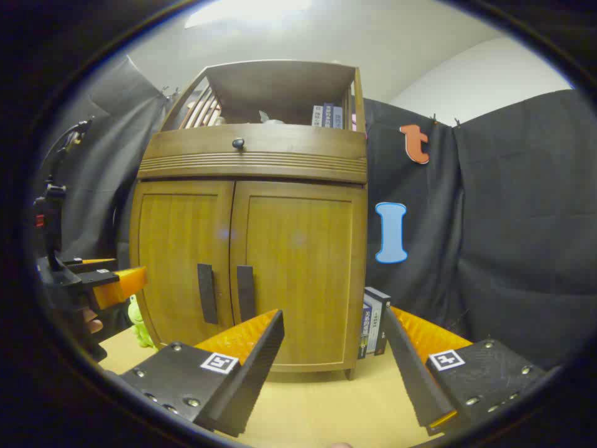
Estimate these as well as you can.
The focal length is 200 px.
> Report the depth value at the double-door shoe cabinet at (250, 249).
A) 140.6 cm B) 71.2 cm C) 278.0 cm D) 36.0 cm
D
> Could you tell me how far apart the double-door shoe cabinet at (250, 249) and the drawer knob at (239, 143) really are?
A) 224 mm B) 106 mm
A
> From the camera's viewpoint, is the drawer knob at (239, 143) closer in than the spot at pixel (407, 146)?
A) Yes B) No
A
